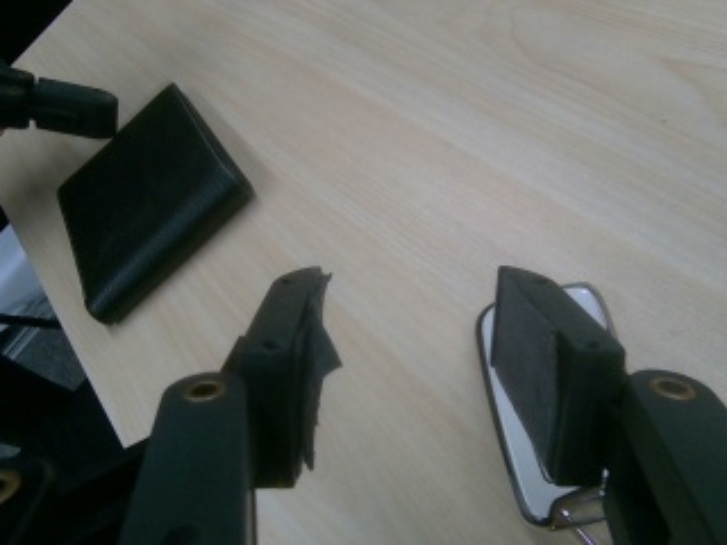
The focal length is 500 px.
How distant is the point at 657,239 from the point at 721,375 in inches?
1.81

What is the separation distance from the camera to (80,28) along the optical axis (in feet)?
1.276

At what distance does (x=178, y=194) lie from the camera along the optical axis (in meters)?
0.243

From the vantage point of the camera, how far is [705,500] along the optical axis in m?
0.048

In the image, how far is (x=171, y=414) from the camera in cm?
6.4

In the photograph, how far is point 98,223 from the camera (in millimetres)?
261

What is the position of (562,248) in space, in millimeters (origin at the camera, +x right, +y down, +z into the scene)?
(70, -8, 173)

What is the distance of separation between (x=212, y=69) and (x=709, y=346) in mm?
287

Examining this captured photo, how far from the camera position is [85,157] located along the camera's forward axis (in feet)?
1.034

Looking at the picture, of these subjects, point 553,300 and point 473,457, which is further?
point 473,457

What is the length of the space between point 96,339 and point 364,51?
0.200 metres

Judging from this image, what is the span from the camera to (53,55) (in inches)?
15.32

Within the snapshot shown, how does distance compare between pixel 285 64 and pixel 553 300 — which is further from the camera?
pixel 285 64

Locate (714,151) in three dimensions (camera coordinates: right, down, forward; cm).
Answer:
(11.8, -4.1, 16.4)

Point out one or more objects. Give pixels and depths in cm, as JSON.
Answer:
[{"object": "small silver metal clip", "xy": [532, 487], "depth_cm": 13.5}]

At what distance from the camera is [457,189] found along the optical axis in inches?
7.83

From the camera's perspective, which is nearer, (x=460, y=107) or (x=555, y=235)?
(x=555, y=235)

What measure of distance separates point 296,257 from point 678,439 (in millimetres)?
177
